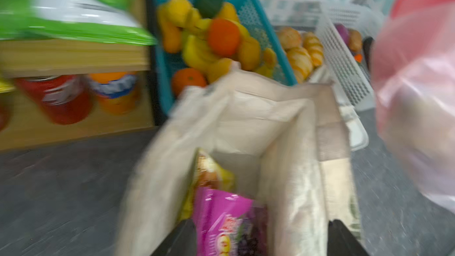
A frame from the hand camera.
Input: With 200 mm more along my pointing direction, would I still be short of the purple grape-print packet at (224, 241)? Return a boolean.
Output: false
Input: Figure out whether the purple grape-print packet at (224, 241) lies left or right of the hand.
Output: left
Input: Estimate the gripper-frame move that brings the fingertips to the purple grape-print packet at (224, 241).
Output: left: 35 mm, then down: 127 mm, then forward: 82 mm
